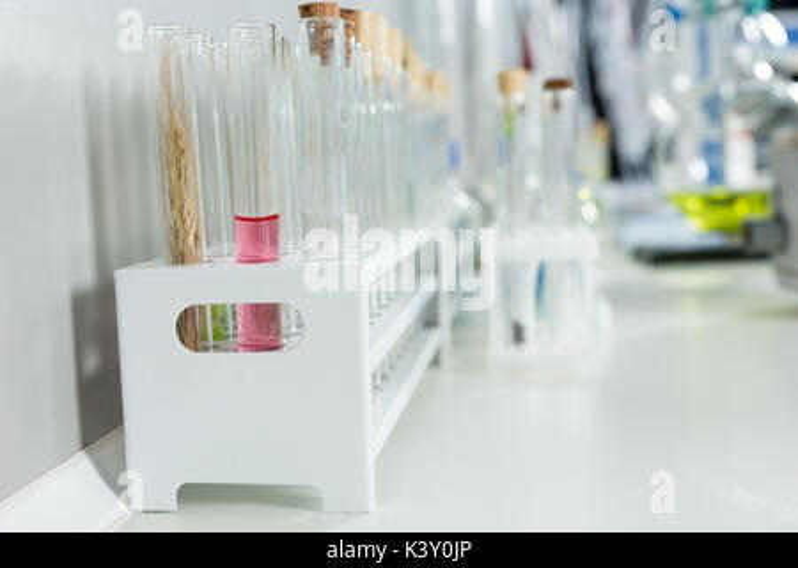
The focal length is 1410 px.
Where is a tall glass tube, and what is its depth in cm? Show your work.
Location: (254, 176)
Edge pixels: (247, 23), (261, 350)
Apparent size = √((261 − 247)² + (350 − 23)²) = 327 px
Actual size ≈ 14.4 cm
Depth = focal length × actual size / apparent size = 1410 × 14.4 / 327 = 62.1 cm
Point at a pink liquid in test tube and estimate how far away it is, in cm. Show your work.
Location: (258, 252)
Edge pixels: (258, 217), (259, 352)
Apparent size = √((259 − 258)² + (352 − 217)²) = 135 px
Actual size ≈ 5.8 cm
Depth = focal length × actual size / apparent size = 1410 × 5.8 / 135 = 60.6 cm
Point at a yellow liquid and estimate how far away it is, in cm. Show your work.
Location: (722, 208)
Edge pixels: (672, 203), (770, 208)
Apparent size = √((770 − 672)² + (208 − 203)²) = 98 px
Actual size ≈ 9.9 cm
Depth = focal length × actual size / apparent size = 1410 × 9.9 / 98 = 142.4 cm
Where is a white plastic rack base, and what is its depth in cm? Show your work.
Location: (268, 389)
Edge pixels: (123, 396), (438, 354)
Apparent size = √((438 − 123)² + (396 − 354)²) = 318 px
Actual size ≈ 13.5 cm
Depth = focal length × actual size / apparent size = 1410 × 13.5 / 318 = 59.9 cm
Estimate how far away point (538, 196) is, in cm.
87.4
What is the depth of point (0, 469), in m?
0.553
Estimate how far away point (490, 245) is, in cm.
83.3
